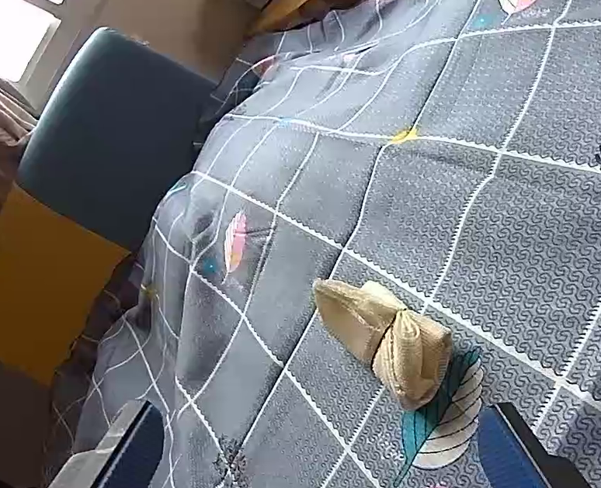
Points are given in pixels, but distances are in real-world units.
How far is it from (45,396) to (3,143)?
594mm

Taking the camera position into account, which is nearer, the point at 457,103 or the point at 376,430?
the point at 376,430

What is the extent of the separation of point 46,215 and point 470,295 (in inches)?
35.46

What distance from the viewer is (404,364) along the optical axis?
235 mm

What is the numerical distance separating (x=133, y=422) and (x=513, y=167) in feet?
0.82

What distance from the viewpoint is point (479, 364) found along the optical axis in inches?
9.03

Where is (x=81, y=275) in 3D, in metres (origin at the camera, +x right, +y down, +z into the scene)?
(-0.457, 0.059, 0.923)

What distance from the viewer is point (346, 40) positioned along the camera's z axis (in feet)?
2.35

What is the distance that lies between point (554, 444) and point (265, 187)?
1.219ft

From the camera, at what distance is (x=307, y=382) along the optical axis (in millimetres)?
344

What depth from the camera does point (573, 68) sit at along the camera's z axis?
24.9 centimetres

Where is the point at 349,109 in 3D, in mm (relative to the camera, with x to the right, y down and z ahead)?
(50, -140, 481)

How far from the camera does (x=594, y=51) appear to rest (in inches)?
9.37

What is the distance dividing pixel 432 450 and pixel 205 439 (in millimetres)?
266

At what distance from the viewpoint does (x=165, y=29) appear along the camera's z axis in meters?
1.13

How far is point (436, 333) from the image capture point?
0.24 metres

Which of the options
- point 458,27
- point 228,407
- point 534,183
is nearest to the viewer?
point 534,183

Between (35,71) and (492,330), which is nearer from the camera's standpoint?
(492,330)

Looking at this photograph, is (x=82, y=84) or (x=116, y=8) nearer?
(x=82, y=84)

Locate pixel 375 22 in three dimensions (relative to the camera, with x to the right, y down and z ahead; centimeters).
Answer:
(11.0, -33.6, 66.2)

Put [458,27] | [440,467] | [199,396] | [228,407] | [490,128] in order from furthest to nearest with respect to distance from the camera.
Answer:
1. [199,396]
2. [228,407]
3. [458,27]
4. [490,128]
5. [440,467]

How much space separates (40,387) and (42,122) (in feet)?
1.94

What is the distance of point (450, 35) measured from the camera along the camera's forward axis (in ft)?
1.24
